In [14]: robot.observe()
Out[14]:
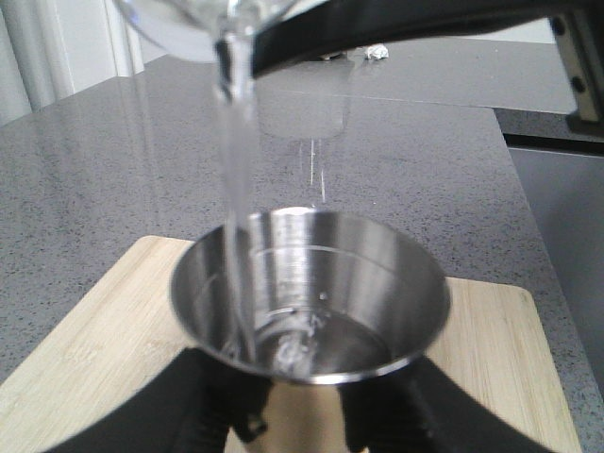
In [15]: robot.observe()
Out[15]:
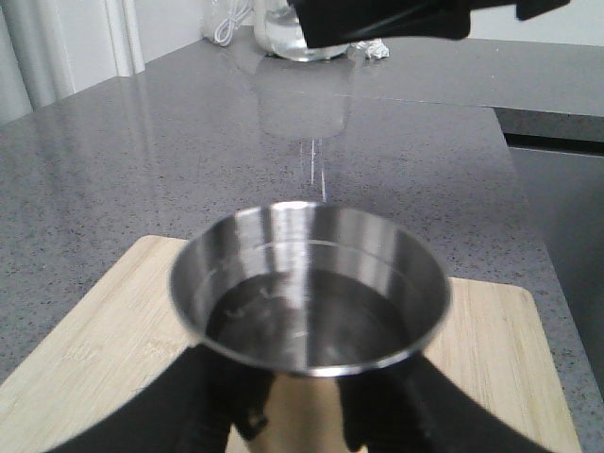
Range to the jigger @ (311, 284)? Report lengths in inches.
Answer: 4.8 inches
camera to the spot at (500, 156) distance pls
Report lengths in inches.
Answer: 21.5 inches
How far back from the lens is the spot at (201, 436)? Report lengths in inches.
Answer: 2.9 inches
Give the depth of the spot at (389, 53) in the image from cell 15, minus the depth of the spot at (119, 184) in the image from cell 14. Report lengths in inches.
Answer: 22.4 inches
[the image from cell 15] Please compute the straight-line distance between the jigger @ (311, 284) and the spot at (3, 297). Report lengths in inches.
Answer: 11.3 inches
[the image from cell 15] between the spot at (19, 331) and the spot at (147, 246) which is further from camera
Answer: the spot at (147, 246)
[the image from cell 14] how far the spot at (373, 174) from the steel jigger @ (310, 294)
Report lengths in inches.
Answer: 14.3 inches
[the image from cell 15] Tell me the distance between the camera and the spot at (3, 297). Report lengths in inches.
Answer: 12.5 inches
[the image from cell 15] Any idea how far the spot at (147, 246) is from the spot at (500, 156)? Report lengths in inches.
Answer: 16.1 inches
